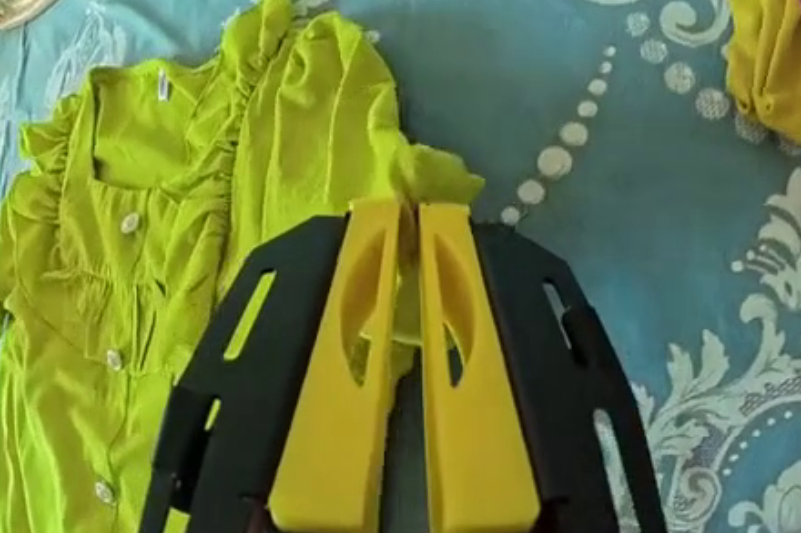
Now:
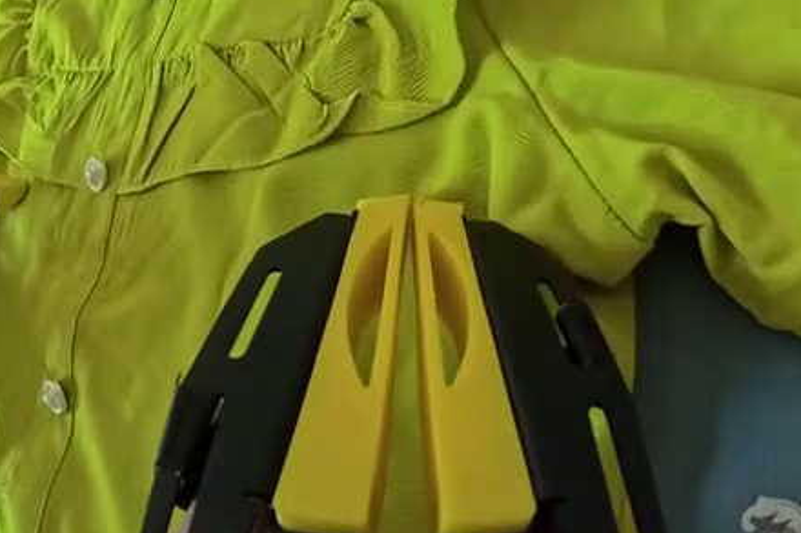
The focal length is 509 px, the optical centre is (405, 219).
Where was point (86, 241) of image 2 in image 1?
[113, 395]
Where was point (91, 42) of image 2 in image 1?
[100, 252]
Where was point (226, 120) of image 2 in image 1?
[178, 334]
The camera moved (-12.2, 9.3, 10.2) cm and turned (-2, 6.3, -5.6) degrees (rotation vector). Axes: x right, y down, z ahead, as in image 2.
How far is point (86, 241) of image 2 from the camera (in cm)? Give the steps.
In image 1: (113, 395)
Lens distortion: too large to triangulate
Depth ≈ 23.3 cm
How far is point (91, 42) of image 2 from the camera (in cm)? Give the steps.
In image 1: (100, 252)
Lens distortion: too large to triangulate
Depth ≈ 27.4 cm
